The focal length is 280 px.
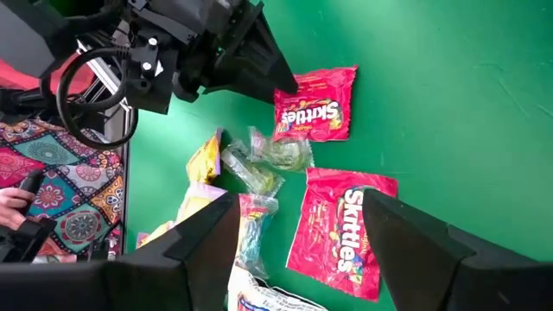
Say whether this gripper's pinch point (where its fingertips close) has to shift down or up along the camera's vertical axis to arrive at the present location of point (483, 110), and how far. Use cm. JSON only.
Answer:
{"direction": "up", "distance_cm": 4.7}

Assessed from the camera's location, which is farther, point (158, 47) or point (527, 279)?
point (158, 47)

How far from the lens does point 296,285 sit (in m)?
0.217

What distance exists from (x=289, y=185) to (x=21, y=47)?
0.206 metres

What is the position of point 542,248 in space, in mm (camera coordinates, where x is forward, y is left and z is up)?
(142, -137, -48)

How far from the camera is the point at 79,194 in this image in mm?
2090

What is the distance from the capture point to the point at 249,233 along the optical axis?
241 millimetres

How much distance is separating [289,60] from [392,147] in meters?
0.150

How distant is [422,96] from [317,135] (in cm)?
8.5

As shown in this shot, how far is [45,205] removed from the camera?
6.228 feet

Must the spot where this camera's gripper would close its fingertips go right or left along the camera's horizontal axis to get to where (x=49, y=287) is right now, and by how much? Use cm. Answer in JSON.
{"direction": "left", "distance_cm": 3.9}

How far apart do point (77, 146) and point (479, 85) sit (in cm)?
272.1

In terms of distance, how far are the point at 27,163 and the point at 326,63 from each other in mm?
2431

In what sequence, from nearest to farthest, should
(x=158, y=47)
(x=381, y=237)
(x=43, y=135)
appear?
(x=381, y=237) < (x=158, y=47) < (x=43, y=135)

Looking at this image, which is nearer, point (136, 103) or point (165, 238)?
point (165, 238)

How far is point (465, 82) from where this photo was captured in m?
0.186

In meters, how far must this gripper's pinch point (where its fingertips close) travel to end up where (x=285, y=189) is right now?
0.141

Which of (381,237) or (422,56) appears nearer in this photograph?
(381,237)

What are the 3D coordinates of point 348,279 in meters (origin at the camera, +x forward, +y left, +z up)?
(0.192, -0.051, -0.086)

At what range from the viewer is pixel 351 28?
0.260 metres

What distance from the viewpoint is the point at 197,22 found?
0.693ft

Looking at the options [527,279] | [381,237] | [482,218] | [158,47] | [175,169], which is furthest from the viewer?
[175,169]

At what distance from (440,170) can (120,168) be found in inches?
104.22

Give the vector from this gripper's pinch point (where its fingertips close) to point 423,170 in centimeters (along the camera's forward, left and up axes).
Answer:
(7.8, -8.9, 0.8)

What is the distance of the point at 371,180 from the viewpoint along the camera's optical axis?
0.662 feet

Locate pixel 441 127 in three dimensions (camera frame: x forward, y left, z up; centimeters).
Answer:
(18.8, -11.3, 1.9)

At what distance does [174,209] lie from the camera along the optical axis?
1.141 feet
